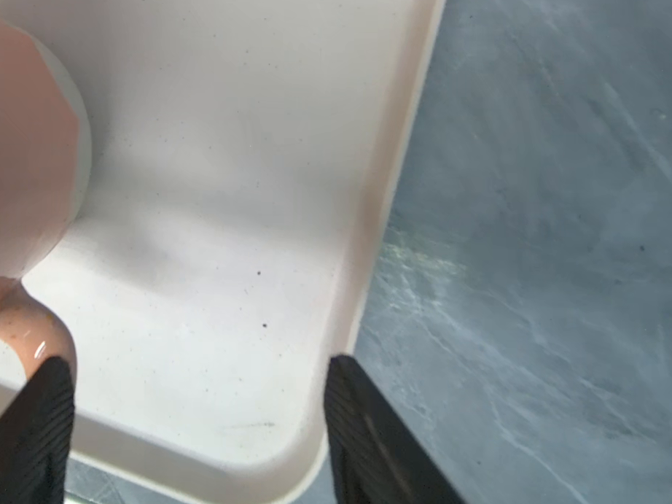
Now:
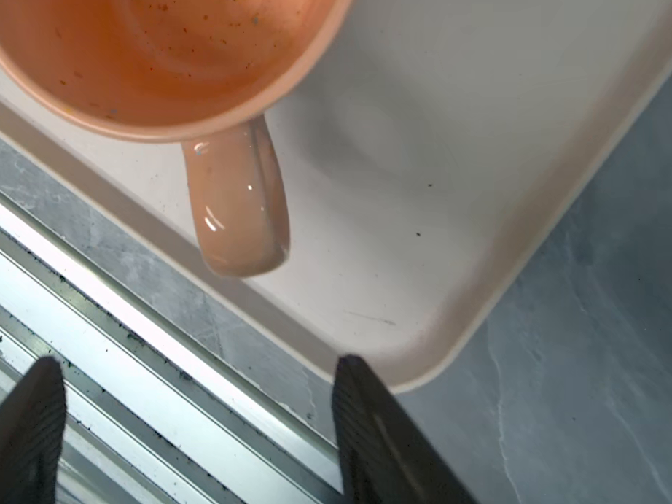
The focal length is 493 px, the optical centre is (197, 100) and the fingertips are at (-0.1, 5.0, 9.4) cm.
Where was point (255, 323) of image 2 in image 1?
[138, 478]
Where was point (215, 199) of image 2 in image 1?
out of view
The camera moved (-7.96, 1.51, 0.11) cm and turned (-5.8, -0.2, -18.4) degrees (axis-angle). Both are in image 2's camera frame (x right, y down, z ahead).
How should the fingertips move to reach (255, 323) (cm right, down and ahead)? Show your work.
Match in image 1: (138, 478)
Lens distortion: small
Without the rotation = (138, 478) rotated by (5.8, 0.2, 18.4) degrees = (42, 371)
Disparity in x = 42 − 255 = -213 px
Pixels from centre = 42 − 197 = -155 px
Depth = (focal length × move right − pixels from centre × move ahead) ÷ disparity = (493 × (-7.96) − (-155) × 0.11) ÷ (-213) = (-3924.28 − (-17.05)) ÷ (-213) = -3907.23 ÷ (-213) = 18.3 cm
Right of the camera ≈ 2.2 cm
Down from the camera ≈ 7.8 cm
Offset = (right, down, depth) − fingertips = (2.2, 7.8, 18.3) − (-0.1, 5.0, 9.4) = (2.3, 2.8, 8.9) cm
Between the fingers? no
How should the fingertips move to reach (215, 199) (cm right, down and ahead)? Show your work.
Match in image 1: out of view, so can't triangulate
Depth ≈ 10.9 cm
Right of the camera = (x − centre x) × depth ÷ focal length = (215 − 197) × 10.9 ÷ 493 = 0.4 cm
Down from the camera = (y − centre y) × depth ÷ focal length = (199 − 100) × 10.9 ÷ 493 = 2.2 cm
Offset = (right, down, depth) − fingertips = (0.4, 2.2, 10.9) − (-0.1, 5.0, 9.4) = (0.5, -2.8, 1.5) cm
Between the fingers? no
